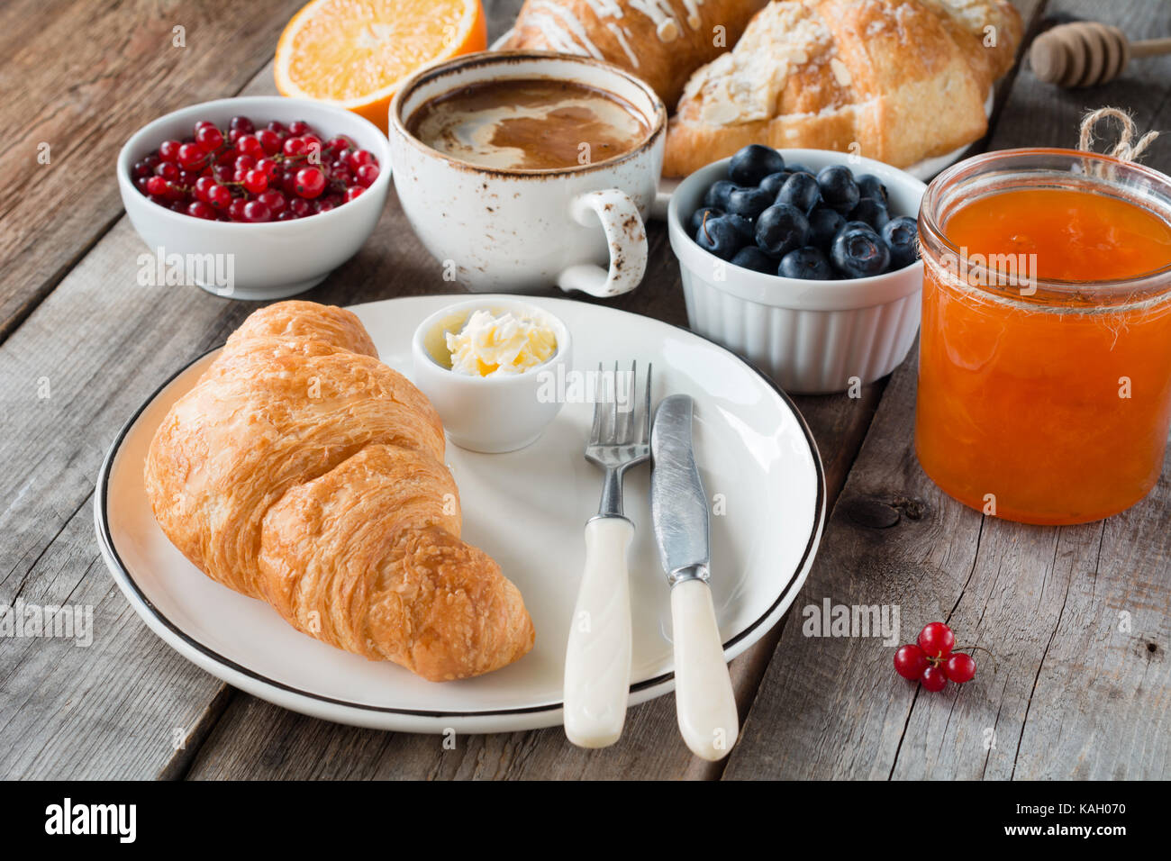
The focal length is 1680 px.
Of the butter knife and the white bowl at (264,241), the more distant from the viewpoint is the white bowl.
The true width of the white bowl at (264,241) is 0.098 m.
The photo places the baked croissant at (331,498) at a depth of 0.483 m.
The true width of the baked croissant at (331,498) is 0.078 m.
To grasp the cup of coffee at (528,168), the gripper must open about 0.095 m.
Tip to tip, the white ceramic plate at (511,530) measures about 0.217 m.
